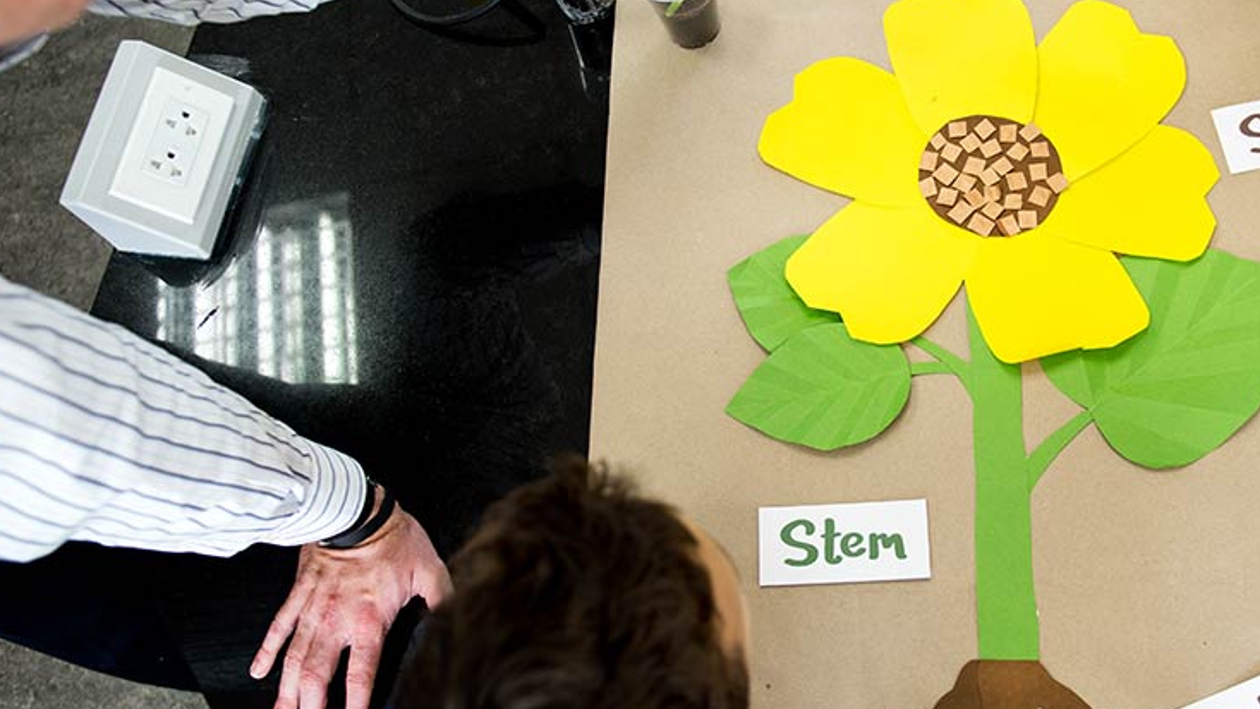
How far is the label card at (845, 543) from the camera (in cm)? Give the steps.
Edge pixels: (757, 547), (930, 539)
Actual span ≈ 14.6 cm
Span in the image = sqrt((930 - 757)^2 + (547 - 539)^2) = 173 px
Focal length ≈ 1340 px
Depth = focal length * actual span / span in the image = 1340 * 14.6 / 173 = 113.1 cm
